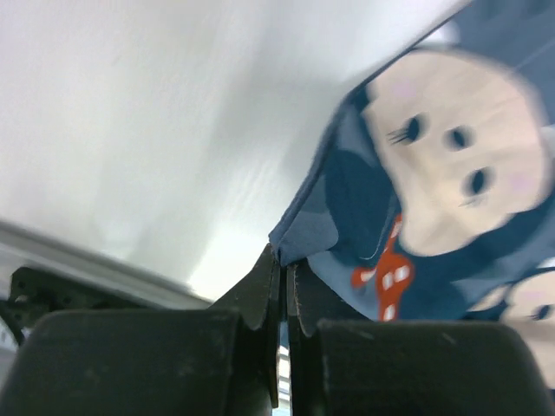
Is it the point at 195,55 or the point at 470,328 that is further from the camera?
the point at 195,55

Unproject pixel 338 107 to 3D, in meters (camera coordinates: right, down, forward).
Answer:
(0.039, -0.069, 0.230)

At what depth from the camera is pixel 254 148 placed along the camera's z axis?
0.247 m

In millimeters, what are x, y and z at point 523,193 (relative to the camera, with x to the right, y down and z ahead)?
(158, -10, 219)

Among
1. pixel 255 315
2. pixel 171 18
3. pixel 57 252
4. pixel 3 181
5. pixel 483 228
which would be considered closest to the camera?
pixel 255 315

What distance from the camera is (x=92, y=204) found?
0.273 meters

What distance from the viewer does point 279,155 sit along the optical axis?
0.248 metres

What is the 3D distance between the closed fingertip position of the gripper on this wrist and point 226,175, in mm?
124

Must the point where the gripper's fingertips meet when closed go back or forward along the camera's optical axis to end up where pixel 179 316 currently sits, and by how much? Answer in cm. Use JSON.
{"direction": "back", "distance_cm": 11.5}

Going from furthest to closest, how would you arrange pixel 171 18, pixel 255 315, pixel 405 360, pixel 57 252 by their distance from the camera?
pixel 57 252
pixel 171 18
pixel 255 315
pixel 405 360

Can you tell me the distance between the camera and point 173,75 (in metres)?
0.226

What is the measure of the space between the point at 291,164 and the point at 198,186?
0.075 meters

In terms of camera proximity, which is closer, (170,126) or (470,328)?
(470,328)

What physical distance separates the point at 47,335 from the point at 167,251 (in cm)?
26.9

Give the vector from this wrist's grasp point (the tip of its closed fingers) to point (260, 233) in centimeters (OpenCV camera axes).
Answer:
(-1.8, 0.1, 12.9)

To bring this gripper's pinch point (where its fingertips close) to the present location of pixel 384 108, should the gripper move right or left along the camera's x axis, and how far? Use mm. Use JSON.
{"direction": "right", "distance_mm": 63}

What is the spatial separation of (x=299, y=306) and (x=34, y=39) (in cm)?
25.5

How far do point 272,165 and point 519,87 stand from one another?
16.2cm

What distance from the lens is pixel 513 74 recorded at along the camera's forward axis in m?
0.196

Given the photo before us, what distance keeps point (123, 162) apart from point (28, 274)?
0.152m

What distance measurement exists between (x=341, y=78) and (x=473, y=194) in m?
0.117

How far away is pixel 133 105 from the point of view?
0.774 feet

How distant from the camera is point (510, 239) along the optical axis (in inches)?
9.22

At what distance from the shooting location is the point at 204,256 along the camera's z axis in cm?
29.1

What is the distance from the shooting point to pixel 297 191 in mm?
260

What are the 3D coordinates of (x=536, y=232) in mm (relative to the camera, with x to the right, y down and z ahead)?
(176, 17, 231)

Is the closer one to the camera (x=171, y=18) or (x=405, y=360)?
(x=405, y=360)
